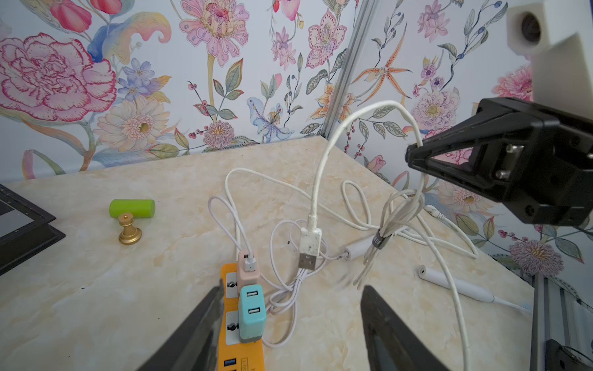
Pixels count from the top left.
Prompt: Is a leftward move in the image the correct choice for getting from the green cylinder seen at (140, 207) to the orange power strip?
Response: No.

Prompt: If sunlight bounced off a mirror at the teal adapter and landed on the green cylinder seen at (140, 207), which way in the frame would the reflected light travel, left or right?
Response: Left.

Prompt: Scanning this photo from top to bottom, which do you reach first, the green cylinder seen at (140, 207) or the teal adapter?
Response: The green cylinder.

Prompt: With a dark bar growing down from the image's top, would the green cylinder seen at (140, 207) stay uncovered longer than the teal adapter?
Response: No.

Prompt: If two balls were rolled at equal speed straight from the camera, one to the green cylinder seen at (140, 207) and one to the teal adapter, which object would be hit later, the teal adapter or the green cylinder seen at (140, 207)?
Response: The green cylinder.

